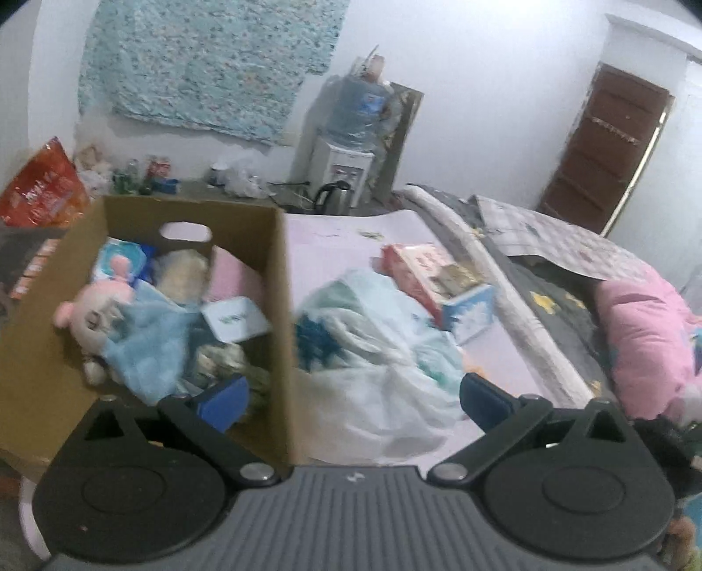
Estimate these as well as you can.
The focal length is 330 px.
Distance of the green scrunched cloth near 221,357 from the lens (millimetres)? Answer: 293 millimetres
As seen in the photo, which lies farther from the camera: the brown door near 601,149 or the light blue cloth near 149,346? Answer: The brown door
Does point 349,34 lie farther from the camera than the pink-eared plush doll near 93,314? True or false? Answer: True
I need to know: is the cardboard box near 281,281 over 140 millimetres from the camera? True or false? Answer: True
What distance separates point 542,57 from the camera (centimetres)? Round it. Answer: 166 centimetres
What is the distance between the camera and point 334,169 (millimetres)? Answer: 1644 millimetres
